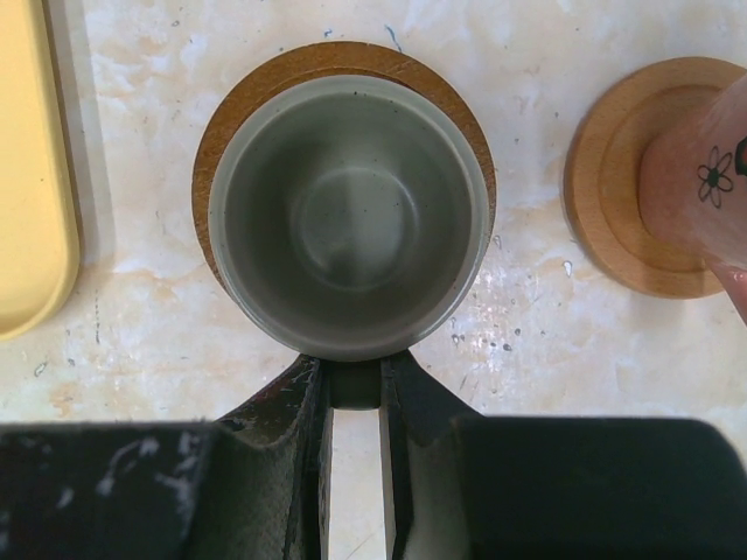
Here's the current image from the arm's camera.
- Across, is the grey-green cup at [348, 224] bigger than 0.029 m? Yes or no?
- Yes
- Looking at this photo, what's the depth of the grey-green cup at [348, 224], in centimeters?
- 14.3 cm
